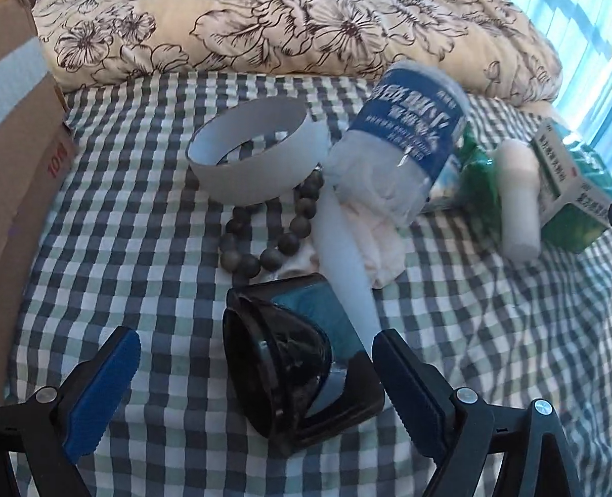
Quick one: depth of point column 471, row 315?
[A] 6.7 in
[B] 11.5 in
[A] 6.7 in
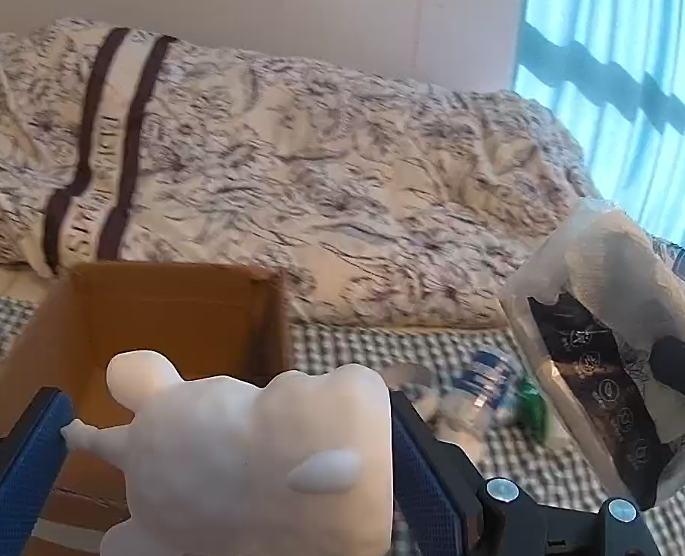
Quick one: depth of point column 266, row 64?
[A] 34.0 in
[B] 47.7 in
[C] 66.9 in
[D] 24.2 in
[A] 34.0 in
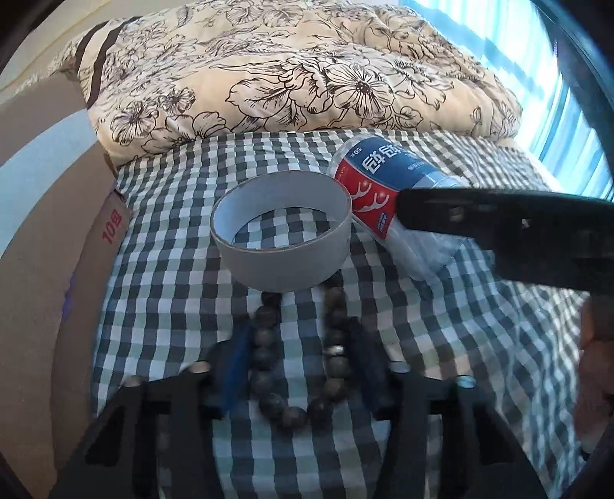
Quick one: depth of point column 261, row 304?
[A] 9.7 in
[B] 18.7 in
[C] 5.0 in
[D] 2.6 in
[C] 5.0 in
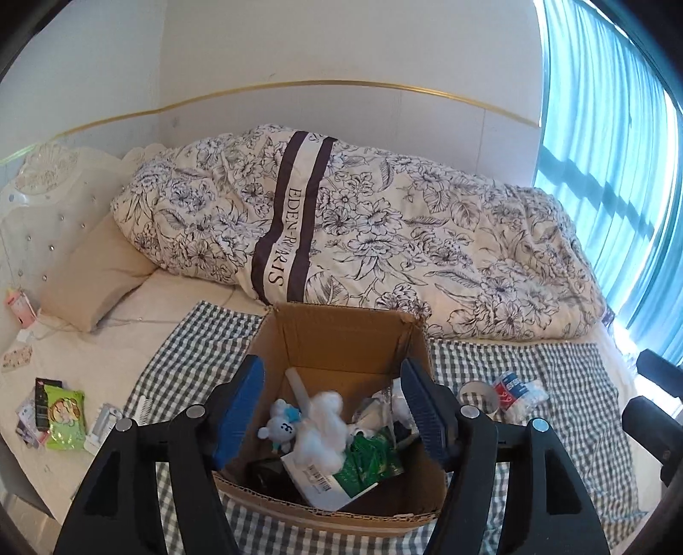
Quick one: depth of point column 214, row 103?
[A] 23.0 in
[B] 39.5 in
[B] 39.5 in
